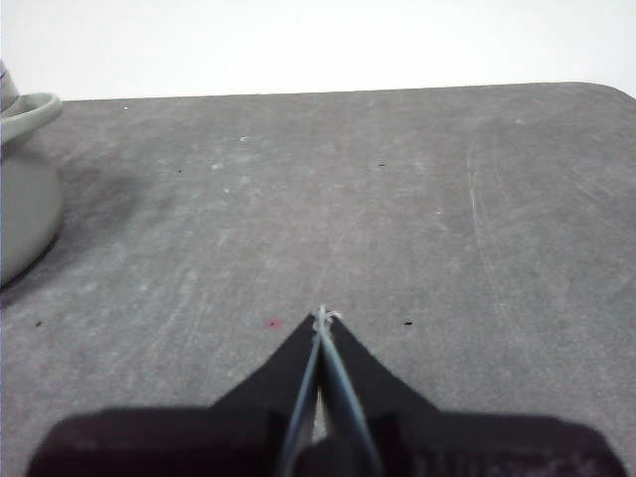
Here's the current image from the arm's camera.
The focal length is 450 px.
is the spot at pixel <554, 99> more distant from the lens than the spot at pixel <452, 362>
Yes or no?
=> yes
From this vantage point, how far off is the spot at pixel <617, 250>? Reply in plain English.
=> Judging by eye, the spot at pixel <617, 250> is 343 millimetres from the camera.
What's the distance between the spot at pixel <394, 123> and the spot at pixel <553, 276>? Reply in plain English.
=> The distance of the spot at pixel <394, 123> from the spot at pixel <553, 276> is about 331 millimetres.
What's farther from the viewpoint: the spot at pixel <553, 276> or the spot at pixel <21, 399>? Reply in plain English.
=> Comparing the spot at pixel <21, 399> and the spot at pixel <553, 276>, the more distant object is the spot at pixel <553, 276>.
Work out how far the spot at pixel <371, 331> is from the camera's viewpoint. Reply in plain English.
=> The depth of the spot at pixel <371, 331> is 284 millimetres.
